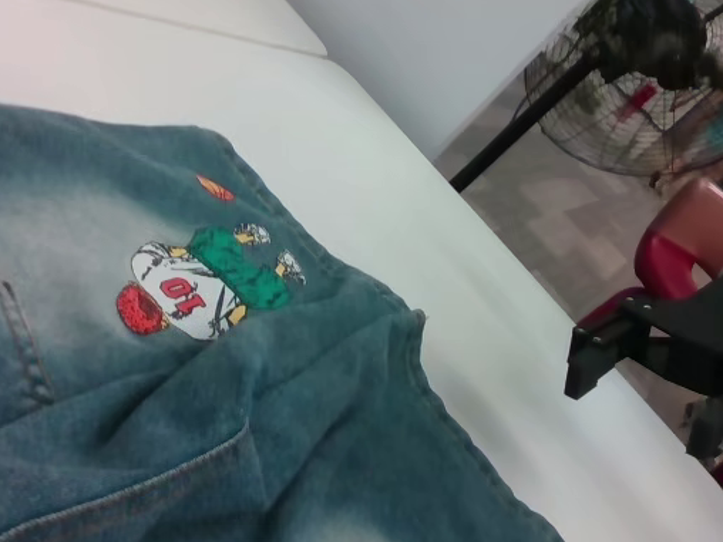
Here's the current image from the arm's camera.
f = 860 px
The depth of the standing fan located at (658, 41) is 166 cm.
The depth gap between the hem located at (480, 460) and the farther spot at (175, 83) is 11 cm.
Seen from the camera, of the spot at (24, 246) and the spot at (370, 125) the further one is the spot at (370, 125).
